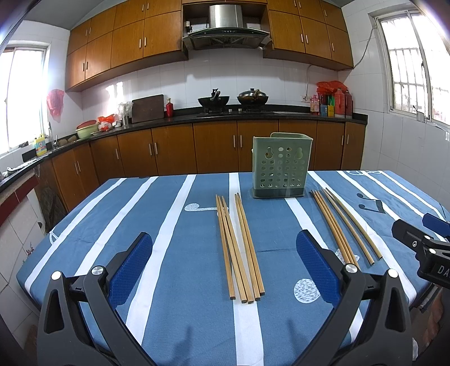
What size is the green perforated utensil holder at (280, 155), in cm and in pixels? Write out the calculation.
Physical size ≈ 15.3 cm
Edge pixels: (282, 132), (282, 197)
Size in the image = 197 - 132 = 65 px
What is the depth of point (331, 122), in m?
1.436
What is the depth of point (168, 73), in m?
1.665
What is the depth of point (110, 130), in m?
1.569
